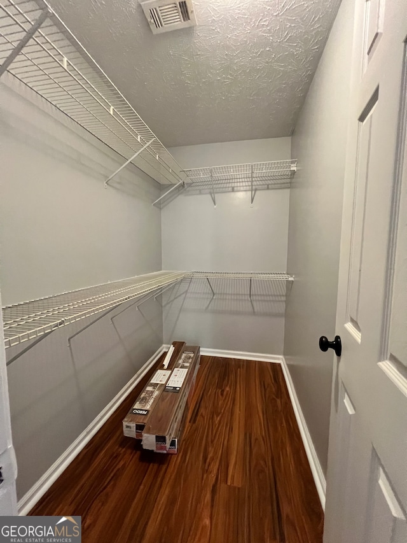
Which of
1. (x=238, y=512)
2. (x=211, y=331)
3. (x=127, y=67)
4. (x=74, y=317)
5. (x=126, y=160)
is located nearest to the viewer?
(x=74, y=317)

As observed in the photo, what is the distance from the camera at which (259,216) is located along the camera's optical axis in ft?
6.96

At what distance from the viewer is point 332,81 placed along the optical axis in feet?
3.26

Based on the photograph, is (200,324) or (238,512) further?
(200,324)

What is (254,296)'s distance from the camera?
7.22ft

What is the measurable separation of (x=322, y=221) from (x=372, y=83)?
2.13 feet

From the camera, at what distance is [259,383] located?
187 centimetres

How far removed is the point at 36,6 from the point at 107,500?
7.50 ft

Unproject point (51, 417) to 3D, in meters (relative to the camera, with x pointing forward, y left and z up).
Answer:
(1.07, 0.80, -0.76)

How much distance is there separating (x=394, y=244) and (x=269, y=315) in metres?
1.87

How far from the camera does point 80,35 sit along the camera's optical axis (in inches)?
40.7

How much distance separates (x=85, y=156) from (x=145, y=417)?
1.68 m

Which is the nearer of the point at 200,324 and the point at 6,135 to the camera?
the point at 6,135

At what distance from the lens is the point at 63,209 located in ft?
3.67

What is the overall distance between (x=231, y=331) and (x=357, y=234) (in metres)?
1.87

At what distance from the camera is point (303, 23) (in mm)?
995

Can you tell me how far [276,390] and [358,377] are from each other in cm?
146

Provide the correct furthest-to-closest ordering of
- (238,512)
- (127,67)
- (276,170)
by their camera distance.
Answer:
(276,170), (127,67), (238,512)

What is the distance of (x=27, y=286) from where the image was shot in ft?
3.10

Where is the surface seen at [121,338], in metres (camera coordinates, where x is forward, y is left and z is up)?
(1.66, 0.67, -0.55)

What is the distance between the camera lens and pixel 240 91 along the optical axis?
4.62ft

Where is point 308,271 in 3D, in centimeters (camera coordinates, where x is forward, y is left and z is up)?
(134, -68, 0)
